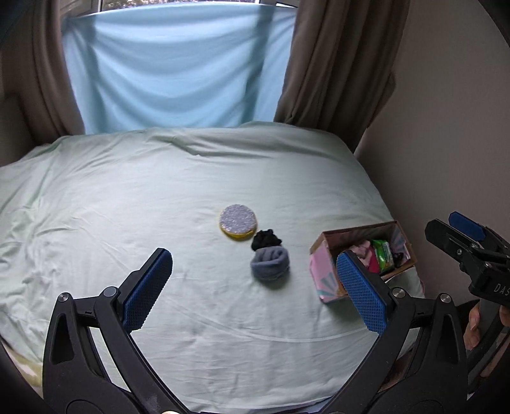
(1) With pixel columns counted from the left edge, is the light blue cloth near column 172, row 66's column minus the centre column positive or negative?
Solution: Negative.
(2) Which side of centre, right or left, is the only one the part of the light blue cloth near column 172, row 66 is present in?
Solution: Left.
